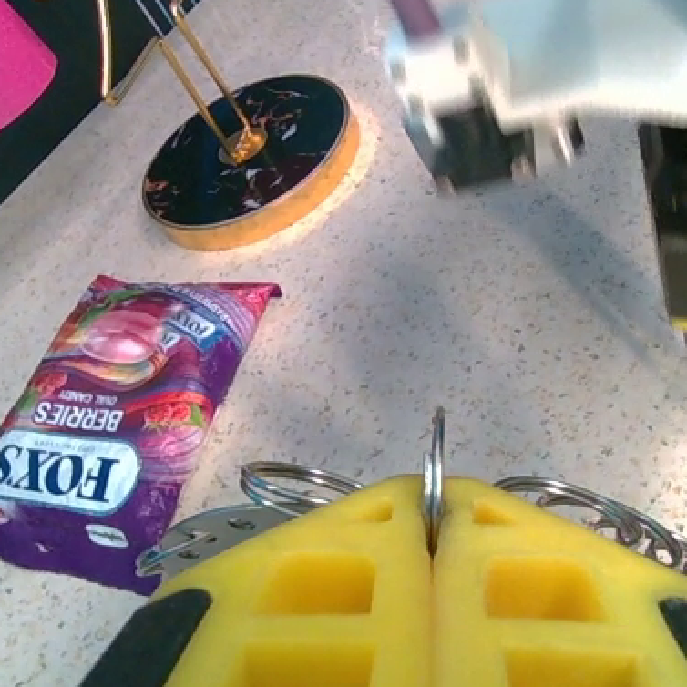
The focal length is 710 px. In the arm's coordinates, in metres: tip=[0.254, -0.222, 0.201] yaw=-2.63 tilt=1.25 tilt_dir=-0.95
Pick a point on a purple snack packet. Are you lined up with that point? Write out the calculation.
Purple snack packet: at (117, 414)
Where the gripper would land if it went straight down: below the image
Gap right in the image ≈ -0.213 m
Gap up in the image ≈ 0.143 m
Image right, in the arm's axes = (cos(yaw), sin(yaw)) = (cos(-2.63), sin(-2.63)) = (-0.872, -0.490)
Image up, in the arm's axes = (-sin(yaw), cos(yaw)) = (0.490, -0.872)
Move = gap right × image right + gap up × image up = -0.213 × (-0.872, -0.490) + 0.143 × (0.490, -0.872) = (0.256, -0.020) m
Goal = tip + move = (0.254, -0.222) + (0.256, -0.020) = (0.510, -0.242) m
Distance to move = √(0.256² + (-0.020)²) = 0.257 m
Lined up (within 0.02 m)? 0.257 ≥ 0.02, so no
